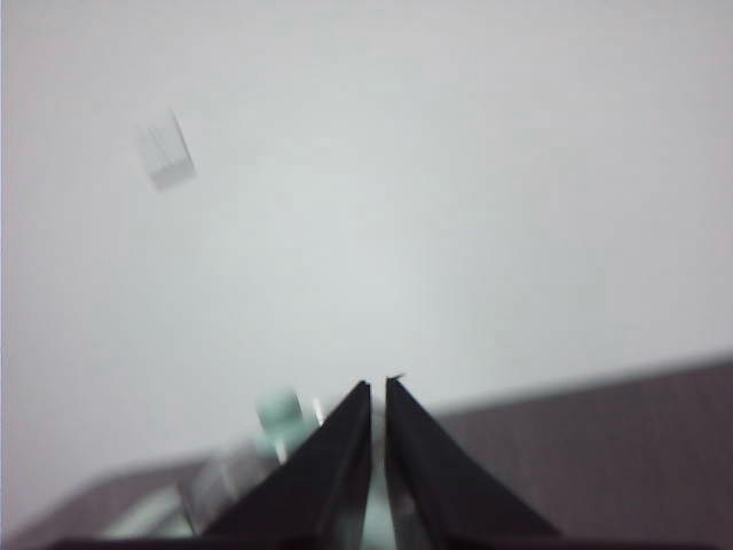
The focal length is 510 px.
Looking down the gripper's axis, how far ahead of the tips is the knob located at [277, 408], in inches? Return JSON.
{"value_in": 8.2}
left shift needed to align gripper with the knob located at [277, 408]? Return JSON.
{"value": true}
